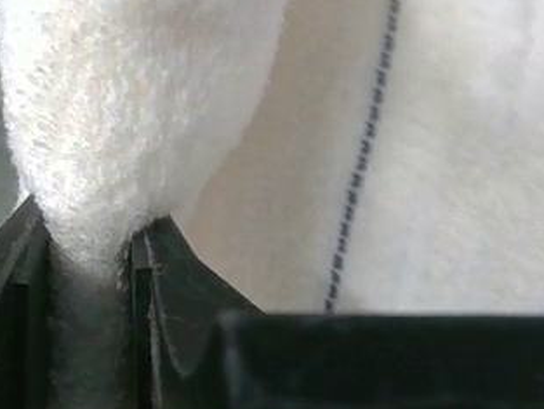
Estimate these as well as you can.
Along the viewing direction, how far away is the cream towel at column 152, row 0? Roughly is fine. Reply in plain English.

The depth at the cream towel at column 152, row 0 is 104mm.

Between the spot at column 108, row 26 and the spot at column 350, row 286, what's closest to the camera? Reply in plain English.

Weighing the spot at column 108, row 26 against the spot at column 350, row 286 for camera distance, the nearer is the spot at column 108, row 26.

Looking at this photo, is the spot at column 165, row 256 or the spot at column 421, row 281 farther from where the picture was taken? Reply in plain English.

Given the spot at column 165, row 256 and the spot at column 421, row 281, the farther one from the lens is the spot at column 421, row 281.

